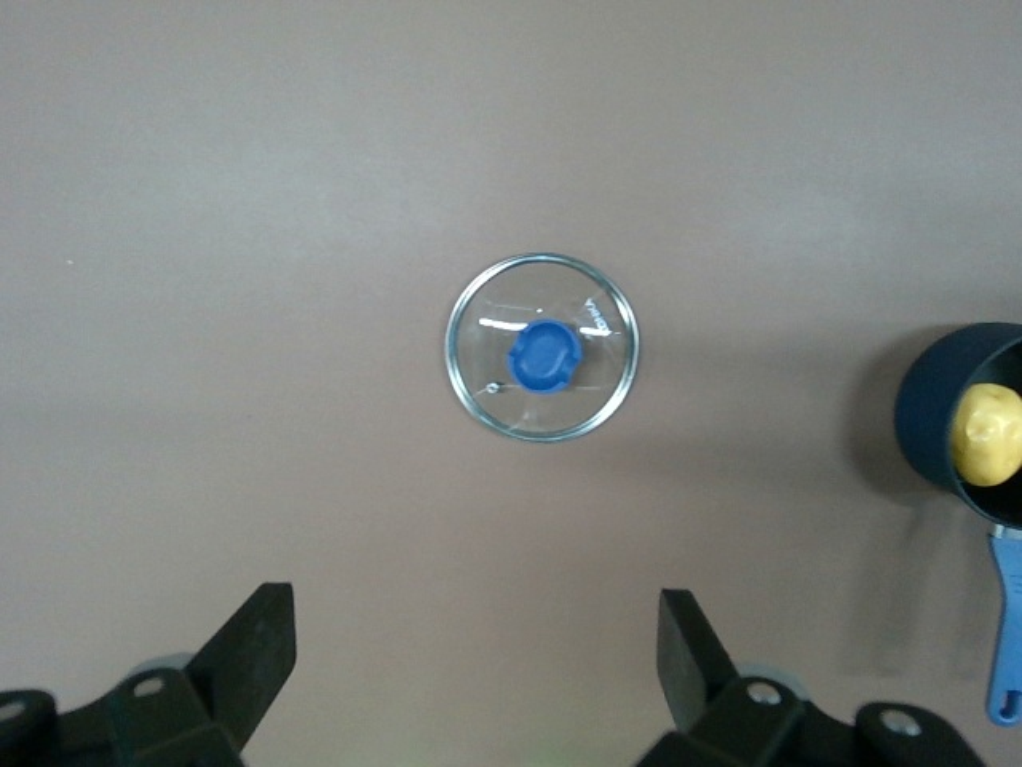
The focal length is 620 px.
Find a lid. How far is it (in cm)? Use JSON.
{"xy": [543, 345], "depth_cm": 50.8}
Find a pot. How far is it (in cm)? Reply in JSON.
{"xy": [934, 424], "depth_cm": 51.5}
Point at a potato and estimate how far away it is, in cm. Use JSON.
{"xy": [986, 433], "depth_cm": 51.1}
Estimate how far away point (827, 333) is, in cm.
56.0
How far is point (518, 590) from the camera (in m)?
0.611
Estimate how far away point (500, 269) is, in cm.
55.0
